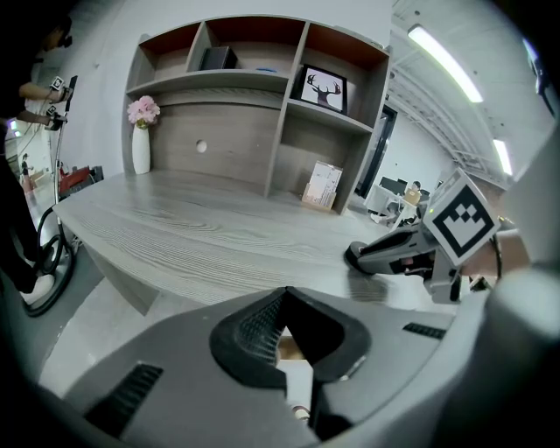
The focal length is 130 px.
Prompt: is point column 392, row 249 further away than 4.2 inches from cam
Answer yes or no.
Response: yes

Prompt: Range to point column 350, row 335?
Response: 1.7 inches

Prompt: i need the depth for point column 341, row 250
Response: 9.7 inches

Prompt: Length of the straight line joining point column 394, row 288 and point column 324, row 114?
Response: 16.7 inches

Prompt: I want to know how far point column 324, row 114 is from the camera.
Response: 11.0 inches

